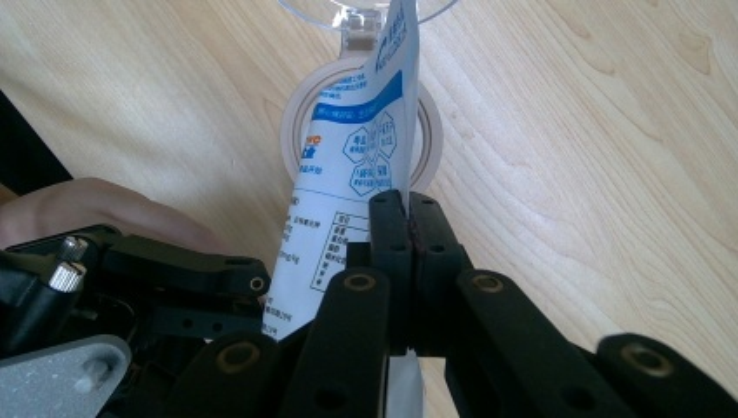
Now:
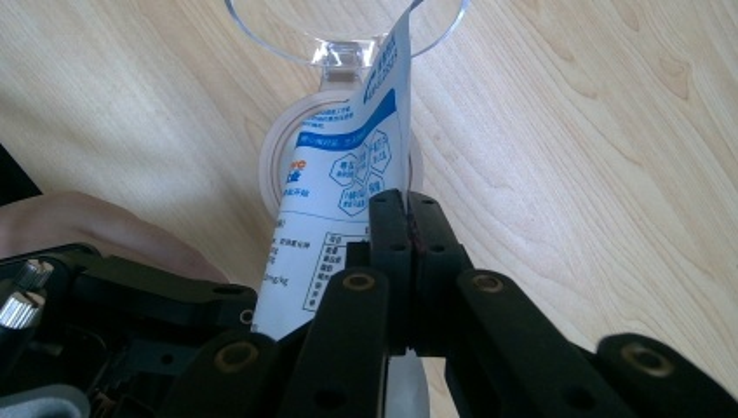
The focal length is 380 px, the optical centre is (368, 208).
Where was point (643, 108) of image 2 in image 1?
[662, 84]
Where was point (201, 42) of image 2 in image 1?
[220, 26]
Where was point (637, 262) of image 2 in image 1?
[660, 240]
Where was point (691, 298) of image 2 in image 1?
[718, 277]
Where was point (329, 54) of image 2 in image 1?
[350, 19]
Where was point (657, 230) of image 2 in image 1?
[679, 208]
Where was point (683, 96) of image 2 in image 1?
[704, 71]
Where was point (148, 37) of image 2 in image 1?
[170, 22]
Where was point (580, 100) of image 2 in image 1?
[597, 76]
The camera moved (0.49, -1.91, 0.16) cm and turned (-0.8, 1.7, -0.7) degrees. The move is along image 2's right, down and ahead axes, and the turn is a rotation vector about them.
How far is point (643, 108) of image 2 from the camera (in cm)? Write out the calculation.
Match in image 1: (662, 84)
Lens distortion: small
Without the rotation = (662, 84) rotated by (0.8, -1.7, 0.7) degrees = (647, 84)
Shift in y = 84 − 108 = -24 px
Pixels from centre = 84 − 208 = -124 px
Depth = (focal length × move down − pixels from centre × move ahead) ÷ shift = (380 × (-1.91) − (-124) × 0.16) ÷ (-24) = (-725.8 − (-19.84)) ÷ (-24) = -705.96 ÷ (-24) = 29.4 cm
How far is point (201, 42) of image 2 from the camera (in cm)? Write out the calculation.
Match in image 1: (220, 26)
Lens distortion: small
Without the rotation = (220, 26) rotated by (0.8, -1.7, 0.7) degrees = (208, 15)
Shift in y = 15 − 42 = -27 px
Pixels from centre = 15 − 208 = -193 px
Depth = (focal length × move down − pixels from centre × move ahead) ÷ shift = (380 × (-1.91) − (-193) × 0.16) ÷ (-27) = (-725.8 − (-30.88)) ÷ (-27) = -694.92 ÷ (-27) = 25.7 cm
